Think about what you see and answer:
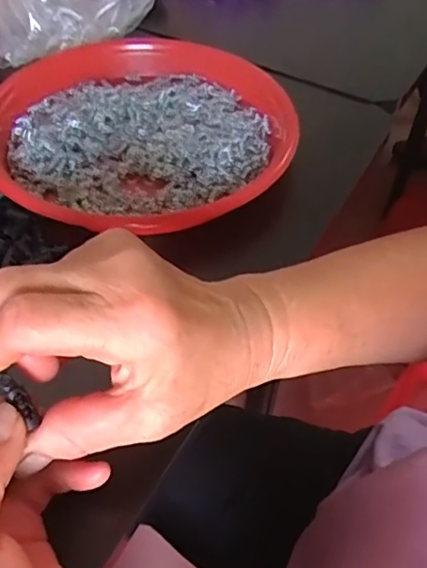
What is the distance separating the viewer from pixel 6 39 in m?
0.472

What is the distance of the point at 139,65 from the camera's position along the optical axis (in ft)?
1.666

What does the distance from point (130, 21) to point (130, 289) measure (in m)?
0.407

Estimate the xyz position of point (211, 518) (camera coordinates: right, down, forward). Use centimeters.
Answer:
(-0.2, 22.7, 51.9)

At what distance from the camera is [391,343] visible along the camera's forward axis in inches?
11.58

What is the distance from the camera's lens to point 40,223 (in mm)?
379

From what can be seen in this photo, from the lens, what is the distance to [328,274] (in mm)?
292

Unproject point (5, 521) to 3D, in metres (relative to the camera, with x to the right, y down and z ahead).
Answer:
(-0.090, 0.103, 0.233)

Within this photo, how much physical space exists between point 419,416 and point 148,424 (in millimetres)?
350

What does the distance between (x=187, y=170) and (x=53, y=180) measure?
100 millimetres

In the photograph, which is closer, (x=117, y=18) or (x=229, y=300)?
(x=229, y=300)

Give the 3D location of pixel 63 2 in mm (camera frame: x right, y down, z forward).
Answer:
(-128, -239, 483)

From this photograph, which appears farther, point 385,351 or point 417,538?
point 385,351

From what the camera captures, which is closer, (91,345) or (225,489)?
(91,345)

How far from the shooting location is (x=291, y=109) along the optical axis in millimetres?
448

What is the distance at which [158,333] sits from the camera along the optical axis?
20.2 centimetres

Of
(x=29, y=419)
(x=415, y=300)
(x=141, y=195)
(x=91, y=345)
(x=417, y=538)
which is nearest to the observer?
(x=91, y=345)

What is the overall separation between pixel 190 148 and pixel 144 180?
0.042m

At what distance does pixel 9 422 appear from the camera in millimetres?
216

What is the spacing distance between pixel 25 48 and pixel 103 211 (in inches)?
7.25

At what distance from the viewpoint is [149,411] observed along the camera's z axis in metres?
0.214

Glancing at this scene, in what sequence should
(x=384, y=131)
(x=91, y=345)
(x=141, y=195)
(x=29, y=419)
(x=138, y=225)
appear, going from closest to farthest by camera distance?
(x=91, y=345)
(x=29, y=419)
(x=138, y=225)
(x=141, y=195)
(x=384, y=131)

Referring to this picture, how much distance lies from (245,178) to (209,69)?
14.9cm
